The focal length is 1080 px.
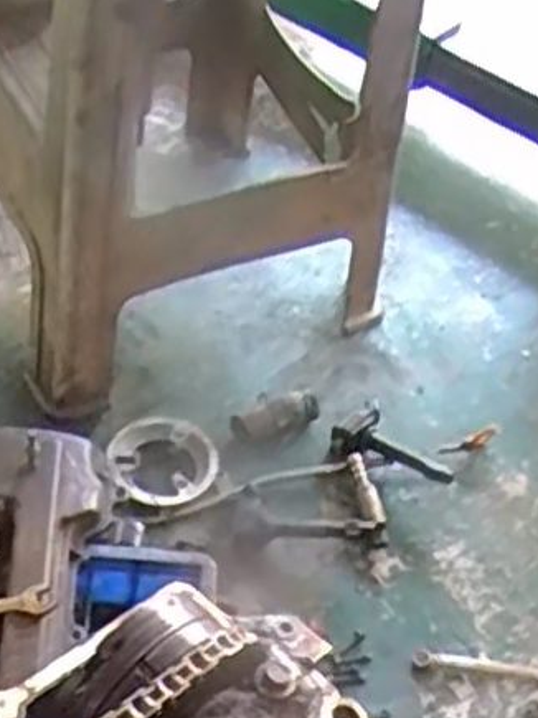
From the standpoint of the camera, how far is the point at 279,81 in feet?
4.911

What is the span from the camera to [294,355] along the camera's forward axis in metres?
1.318

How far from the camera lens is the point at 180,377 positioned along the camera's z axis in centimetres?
127.0

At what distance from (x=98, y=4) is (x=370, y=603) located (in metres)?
0.622

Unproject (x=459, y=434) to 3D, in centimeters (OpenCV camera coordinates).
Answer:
(21.9, 8.8, 124.8)

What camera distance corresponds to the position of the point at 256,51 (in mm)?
1448

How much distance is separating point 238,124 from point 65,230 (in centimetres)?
50.4

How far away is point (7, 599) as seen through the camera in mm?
836

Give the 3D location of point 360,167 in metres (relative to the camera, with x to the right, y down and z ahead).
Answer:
(0.097, -0.204, 1.180)

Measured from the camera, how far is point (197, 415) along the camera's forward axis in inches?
49.15

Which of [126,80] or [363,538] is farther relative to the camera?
[363,538]

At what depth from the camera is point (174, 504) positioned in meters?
1.132

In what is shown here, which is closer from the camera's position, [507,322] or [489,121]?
[507,322]

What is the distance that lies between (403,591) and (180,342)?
15.97 inches

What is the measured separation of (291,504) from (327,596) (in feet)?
0.353

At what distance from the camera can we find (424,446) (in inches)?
48.38

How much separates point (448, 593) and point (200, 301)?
47.1 centimetres

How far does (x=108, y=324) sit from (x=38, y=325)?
0.268 ft

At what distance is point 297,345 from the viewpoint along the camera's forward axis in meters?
1.330

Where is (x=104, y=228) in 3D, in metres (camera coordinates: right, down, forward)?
(-0.167, -0.131, 1.101)

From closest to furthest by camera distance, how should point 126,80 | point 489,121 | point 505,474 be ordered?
point 126,80 → point 505,474 → point 489,121

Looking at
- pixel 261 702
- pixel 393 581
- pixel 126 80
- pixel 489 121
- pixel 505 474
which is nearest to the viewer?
pixel 261 702

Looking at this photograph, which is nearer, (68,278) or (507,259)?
(68,278)
